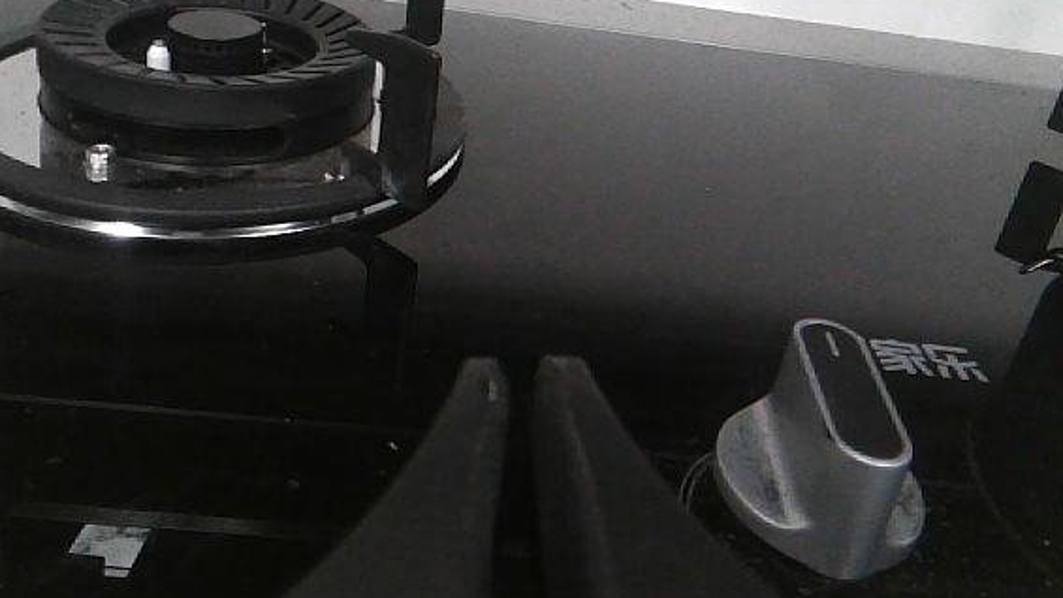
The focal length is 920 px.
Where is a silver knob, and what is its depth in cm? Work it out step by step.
Pixel: (811, 471)
Opposite edges: (775, 546), (885, 391)
Size in the image = sqrt((885 - 775)**2 + (546 - 391)**2) = 190 px
Real size ~ 3.8 cm
Distance from the camera = focal length * real size / size in the image = 920 * 3.8 / 190 = 18.4 cm
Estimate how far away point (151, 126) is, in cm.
28.4
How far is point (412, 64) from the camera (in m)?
0.26
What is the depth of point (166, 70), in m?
0.31
